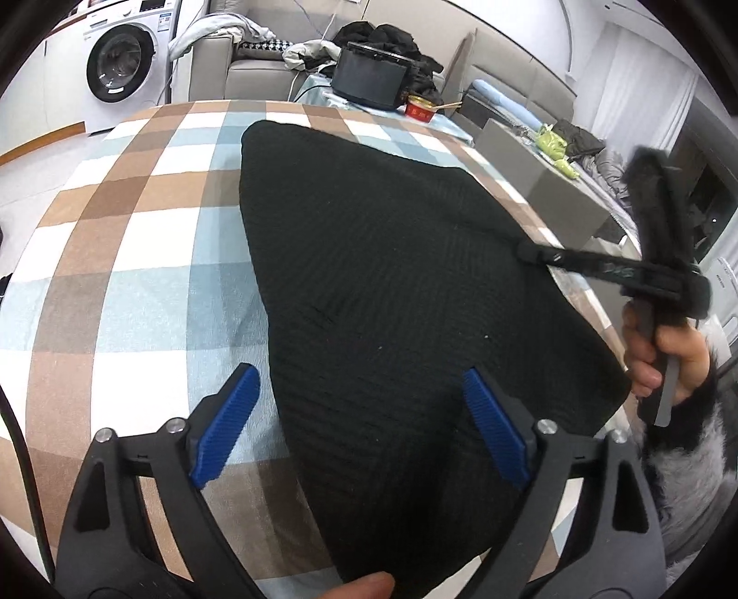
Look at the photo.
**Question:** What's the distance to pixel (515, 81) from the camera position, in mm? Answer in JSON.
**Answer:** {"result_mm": 2219}

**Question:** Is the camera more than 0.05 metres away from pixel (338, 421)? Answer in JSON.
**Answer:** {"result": true}

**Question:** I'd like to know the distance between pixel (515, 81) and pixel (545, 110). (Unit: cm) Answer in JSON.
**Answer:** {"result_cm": 71.0}

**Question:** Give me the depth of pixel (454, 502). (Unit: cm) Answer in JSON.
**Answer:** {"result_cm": 10.3}

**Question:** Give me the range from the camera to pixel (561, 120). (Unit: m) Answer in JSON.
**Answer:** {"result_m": 2.256}

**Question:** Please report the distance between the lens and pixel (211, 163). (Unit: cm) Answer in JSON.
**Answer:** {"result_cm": 26.8}

